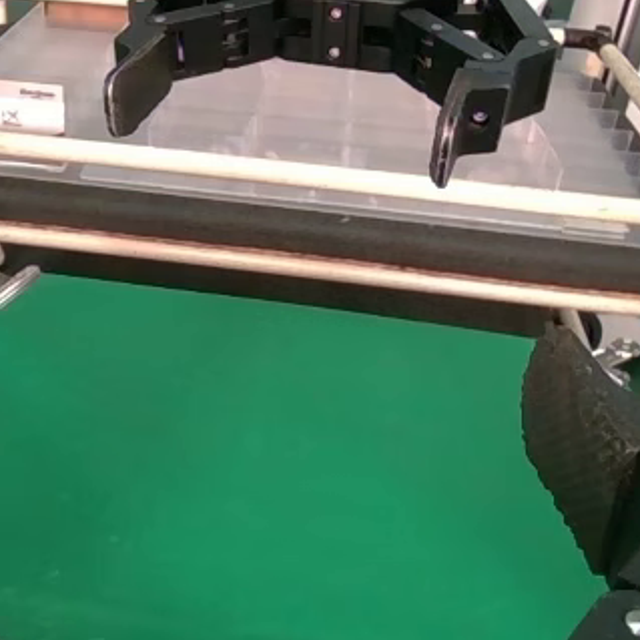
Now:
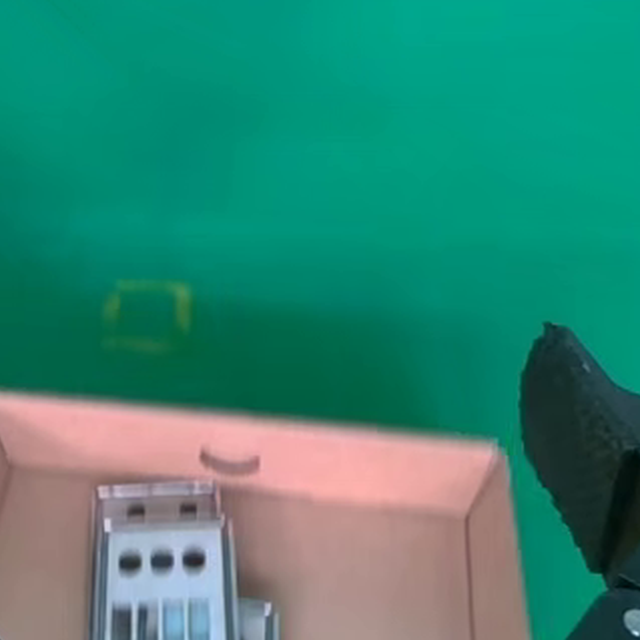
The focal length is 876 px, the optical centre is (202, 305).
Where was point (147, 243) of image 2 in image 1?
[14, 621]
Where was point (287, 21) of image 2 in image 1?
[162, 433]
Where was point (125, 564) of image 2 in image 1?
out of view
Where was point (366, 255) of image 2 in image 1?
out of view
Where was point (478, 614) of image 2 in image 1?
out of view
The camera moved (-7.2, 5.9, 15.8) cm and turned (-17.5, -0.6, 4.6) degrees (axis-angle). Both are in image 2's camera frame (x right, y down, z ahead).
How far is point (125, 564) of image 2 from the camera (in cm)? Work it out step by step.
Same point in image 1: out of view, so can't triangulate
Depth ~ 26.7 cm
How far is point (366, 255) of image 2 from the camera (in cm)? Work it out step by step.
Same point in image 1: out of view, so can't triangulate
Depth ~ 38.4 cm
